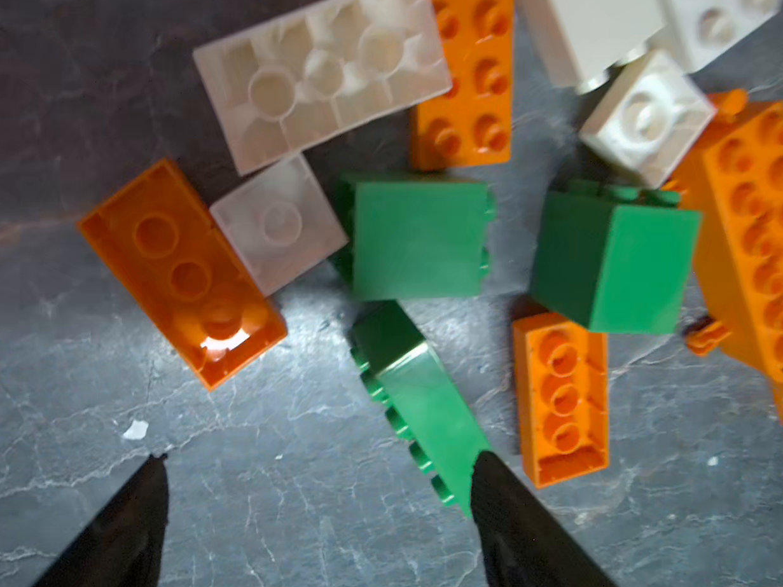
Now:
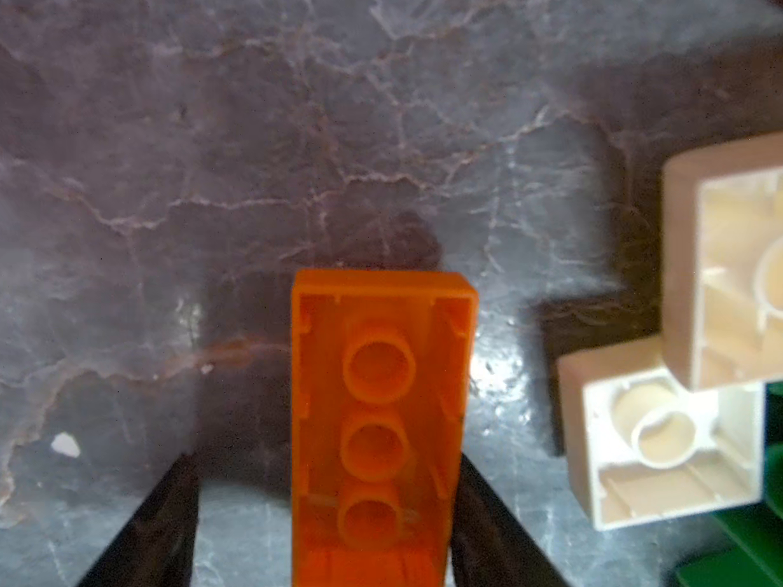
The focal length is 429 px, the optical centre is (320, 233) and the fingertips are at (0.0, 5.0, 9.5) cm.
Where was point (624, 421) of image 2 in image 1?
[252, 221]
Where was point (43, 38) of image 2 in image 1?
out of view
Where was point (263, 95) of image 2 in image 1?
out of view
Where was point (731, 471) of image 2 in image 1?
[325, 228]
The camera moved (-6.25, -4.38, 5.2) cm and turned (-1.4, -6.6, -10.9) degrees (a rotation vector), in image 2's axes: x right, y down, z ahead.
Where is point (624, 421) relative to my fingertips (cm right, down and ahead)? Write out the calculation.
Match in image 1: (252, 221)
Lens distortion: small
Corrected for the turn = (252, 221) rotated by (1.4, 6.6, 10.9) degrees = (306, 203)
Shift in x = 306 - 624 = -318 px
Pixels from centre = 306 - 320 = -14 px
Depth = (focal length · move right - pixels from centre · move ahead) / shift = (429 · (-6.25) - (-14) · 5.2) / (-318) = (-2681.25 - (-72.8)) / (-318) = -2608.45 / (-318) = 8.2 cm
Right of the camera ≈ 5.9 cm
Down from the camera ≈ 3.4 cm
Offset = (right, down, depth) - fingertips = (5.9, 3.4, 8.2) - (0.0, 5.0, 9.5) = (5.9, -1.6, -1.3) cm
Would the fingertips close on that exact spot? no
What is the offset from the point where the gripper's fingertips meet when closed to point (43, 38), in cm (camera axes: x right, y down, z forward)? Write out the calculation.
Match in image 1: out of view, so can't triangulate
Depth ≈ 7.7 cm
Right of the camera ≈ -4.9 cm
Down from the camera ≈ -3.3 cm
Offset = (right, down, depth) - fingertips = (-4.9, -3.3, 7.7) - (0.0, 5.0, 9.5) = (-4.9, -8.3, -1.8) cm
Would the fingertips close on that exact spot? no
